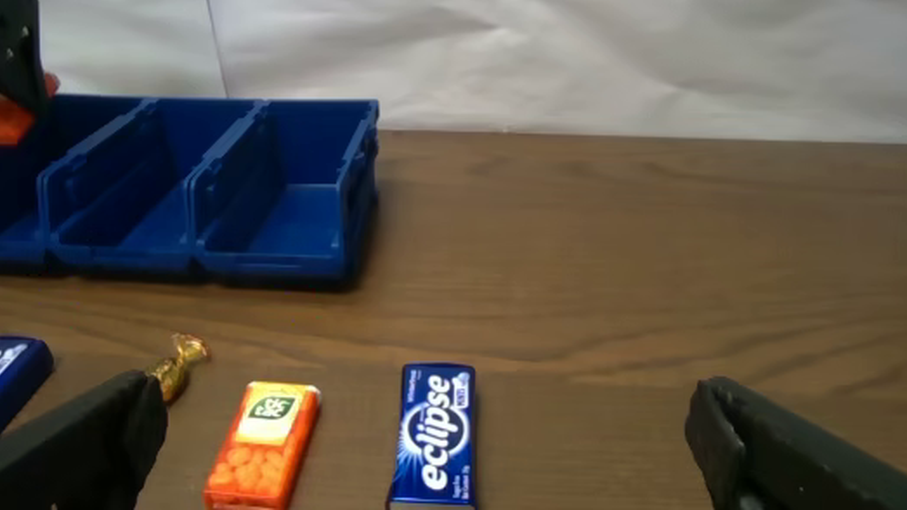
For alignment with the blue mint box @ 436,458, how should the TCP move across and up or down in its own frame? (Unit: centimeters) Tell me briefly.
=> Shift 0.1 cm to the right and 14.5 cm down.
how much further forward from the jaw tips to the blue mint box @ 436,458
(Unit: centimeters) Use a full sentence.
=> Along the tool axis, the blue mint box @ 436,458 sits beyond the tool tip by 9.4 cm.
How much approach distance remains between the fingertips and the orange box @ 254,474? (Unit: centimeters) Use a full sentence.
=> The gripper's remaining advance to be level with the orange box @ 254,474 is 9.1 cm.
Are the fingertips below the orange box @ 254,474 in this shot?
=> No.
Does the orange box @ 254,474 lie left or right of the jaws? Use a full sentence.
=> Aligning the TCP with the orange box @ 254,474 requires a shift to the left.
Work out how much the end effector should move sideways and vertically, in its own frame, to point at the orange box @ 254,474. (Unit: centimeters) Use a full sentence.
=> The gripper should go 8.1 cm to the left and 15.3 cm down.
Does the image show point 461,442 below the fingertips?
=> Yes.
